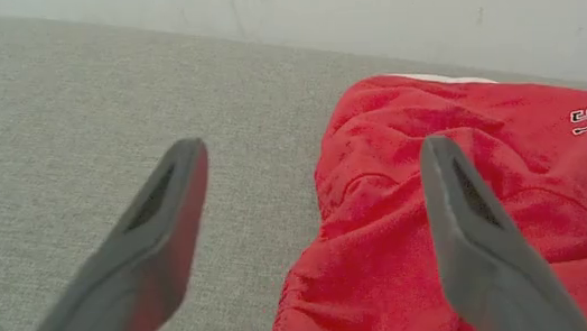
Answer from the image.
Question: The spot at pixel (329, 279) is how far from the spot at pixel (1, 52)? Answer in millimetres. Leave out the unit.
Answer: 326

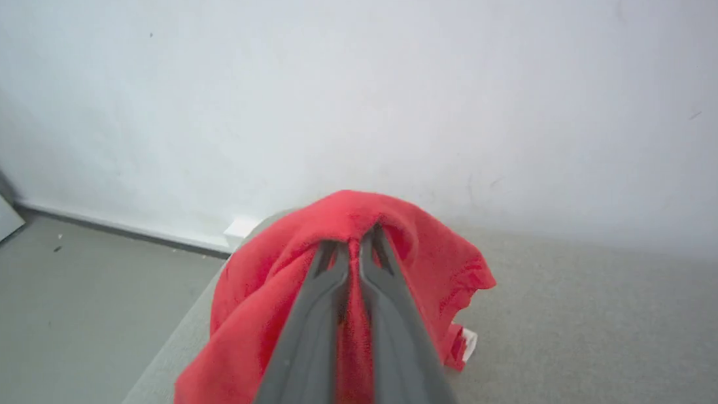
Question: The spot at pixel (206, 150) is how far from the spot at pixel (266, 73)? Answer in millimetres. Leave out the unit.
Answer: 262

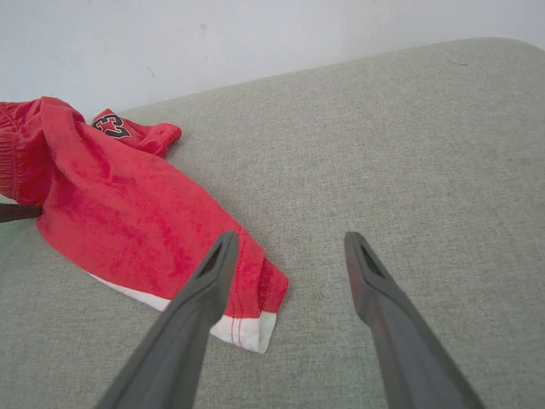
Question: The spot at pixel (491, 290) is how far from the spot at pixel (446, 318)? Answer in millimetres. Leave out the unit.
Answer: 31

